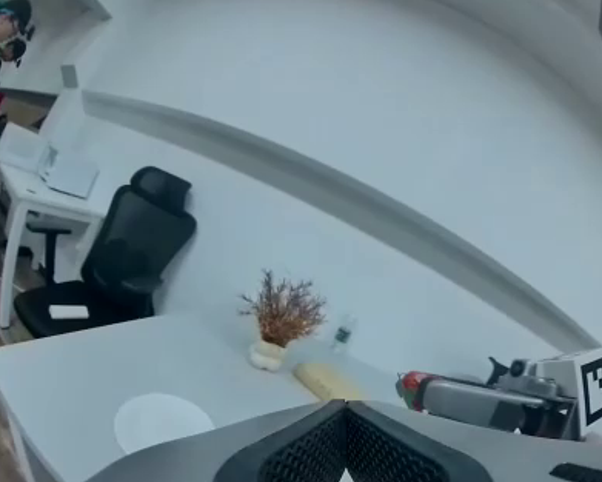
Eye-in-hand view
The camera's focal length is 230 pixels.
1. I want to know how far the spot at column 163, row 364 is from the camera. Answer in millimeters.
approx. 409 mm
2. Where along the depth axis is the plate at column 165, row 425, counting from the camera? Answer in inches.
approx. 10.2 in
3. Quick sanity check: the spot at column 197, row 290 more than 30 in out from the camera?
yes
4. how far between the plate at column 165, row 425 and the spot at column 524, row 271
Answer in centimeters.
approx. 135.2 cm
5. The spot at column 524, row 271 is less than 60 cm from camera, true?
no
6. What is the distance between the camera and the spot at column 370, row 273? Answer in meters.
approx. 1.043 m
